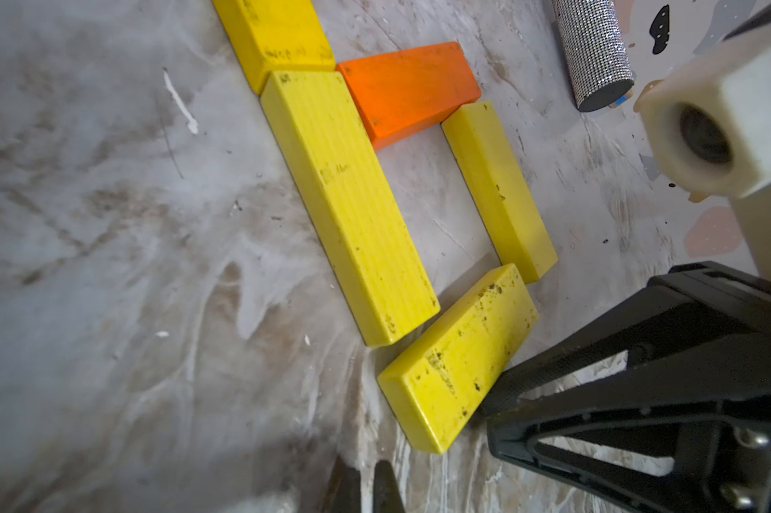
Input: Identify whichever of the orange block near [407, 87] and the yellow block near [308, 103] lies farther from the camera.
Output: the orange block
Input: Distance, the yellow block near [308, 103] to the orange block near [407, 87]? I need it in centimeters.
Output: 5.3 cm
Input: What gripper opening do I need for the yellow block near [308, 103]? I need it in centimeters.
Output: 3.0 cm
